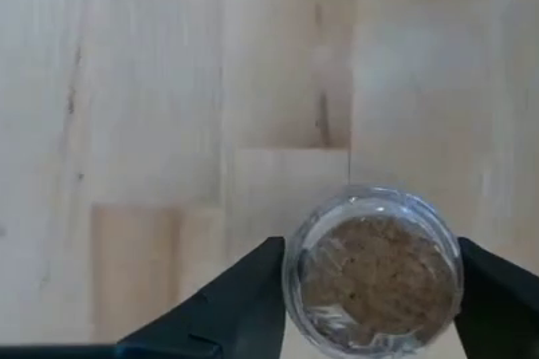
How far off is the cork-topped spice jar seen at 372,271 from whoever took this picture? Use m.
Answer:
0.09 m
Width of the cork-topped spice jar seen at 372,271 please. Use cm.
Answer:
4 cm
